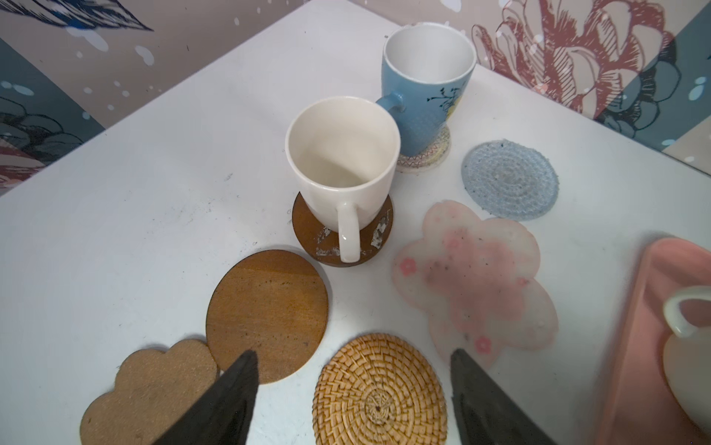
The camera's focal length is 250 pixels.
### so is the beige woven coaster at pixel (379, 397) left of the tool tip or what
Nope

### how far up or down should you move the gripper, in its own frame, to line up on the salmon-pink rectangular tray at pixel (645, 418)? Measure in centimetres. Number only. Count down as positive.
13.6

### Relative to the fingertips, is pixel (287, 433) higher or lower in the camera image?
Lower

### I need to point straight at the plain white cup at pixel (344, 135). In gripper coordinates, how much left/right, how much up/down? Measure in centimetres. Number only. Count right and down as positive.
-0.6, -5.0

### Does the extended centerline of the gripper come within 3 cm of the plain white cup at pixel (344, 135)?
Nope

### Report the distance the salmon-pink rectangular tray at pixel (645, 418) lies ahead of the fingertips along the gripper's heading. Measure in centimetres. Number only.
4.7

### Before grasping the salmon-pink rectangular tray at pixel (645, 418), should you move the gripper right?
Yep

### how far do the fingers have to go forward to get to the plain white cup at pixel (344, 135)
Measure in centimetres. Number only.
16.3

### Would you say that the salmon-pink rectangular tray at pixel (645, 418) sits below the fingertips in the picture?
Yep

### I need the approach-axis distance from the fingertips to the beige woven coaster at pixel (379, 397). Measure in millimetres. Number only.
59

